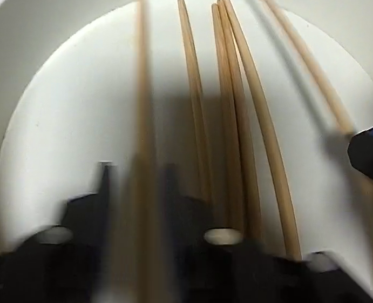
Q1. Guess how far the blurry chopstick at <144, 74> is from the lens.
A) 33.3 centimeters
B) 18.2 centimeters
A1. B

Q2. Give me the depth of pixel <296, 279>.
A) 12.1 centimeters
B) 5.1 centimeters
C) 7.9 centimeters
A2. C

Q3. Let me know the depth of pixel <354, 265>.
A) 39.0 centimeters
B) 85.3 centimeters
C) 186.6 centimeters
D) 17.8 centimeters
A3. D

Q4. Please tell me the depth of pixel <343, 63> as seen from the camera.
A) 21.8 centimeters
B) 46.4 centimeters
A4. A

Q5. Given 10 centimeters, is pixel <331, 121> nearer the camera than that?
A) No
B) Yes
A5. A

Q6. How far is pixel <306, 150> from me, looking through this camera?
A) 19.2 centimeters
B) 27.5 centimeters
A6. A

